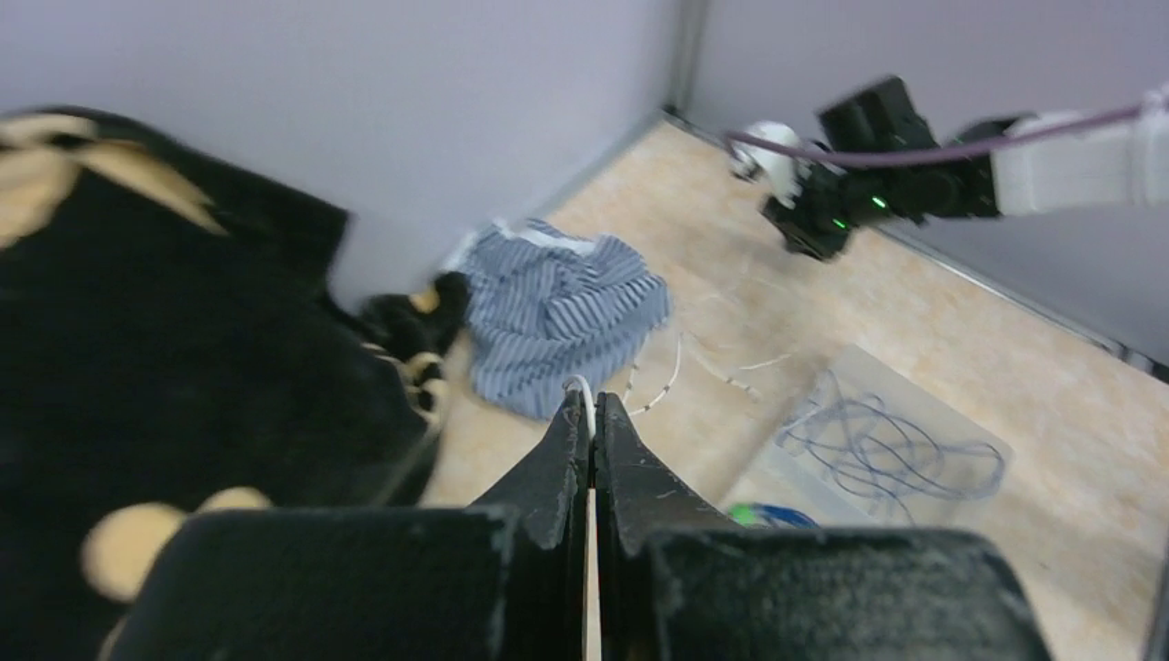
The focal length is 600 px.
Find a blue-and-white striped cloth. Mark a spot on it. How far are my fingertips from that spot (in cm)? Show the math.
Where the fingertips would meet: at (594, 408), depth: about 14.9 cm
Blue-and-white striped cloth: at (570, 302), depth: about 59.8 cm
Ahead = object depth - fingertip depth = 59.8 - 14.9 = 44.9 cm
Right of the fingertips: about -2.4 cm
Down from the fingertips: about -4.8 cm
Straight-line distance = sqrt(ahead^2 + right^2 + down^2) = sqrt(44.9^2 + (-2.4)^2 + (-4.8)^2) = 45.2 cm
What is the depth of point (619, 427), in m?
0.115
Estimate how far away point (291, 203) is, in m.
0.400
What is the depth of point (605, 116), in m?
0.811
